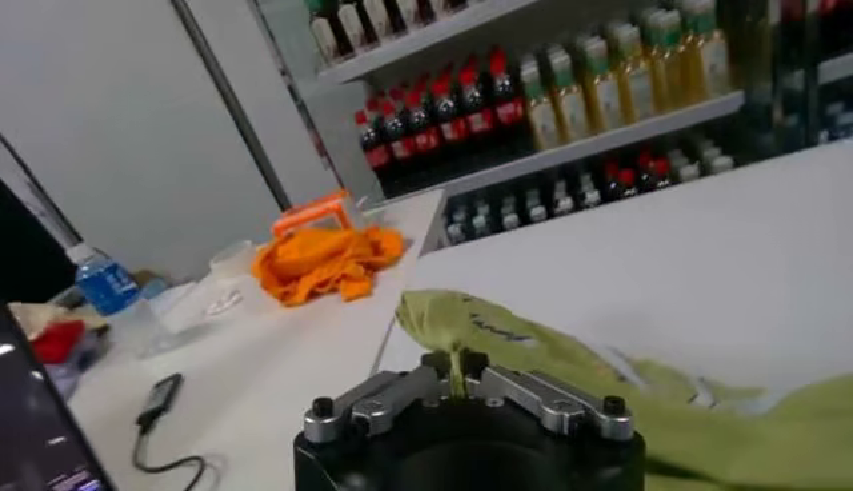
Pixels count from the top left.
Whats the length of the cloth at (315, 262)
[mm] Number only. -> 236
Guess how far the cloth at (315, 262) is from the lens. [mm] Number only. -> 712
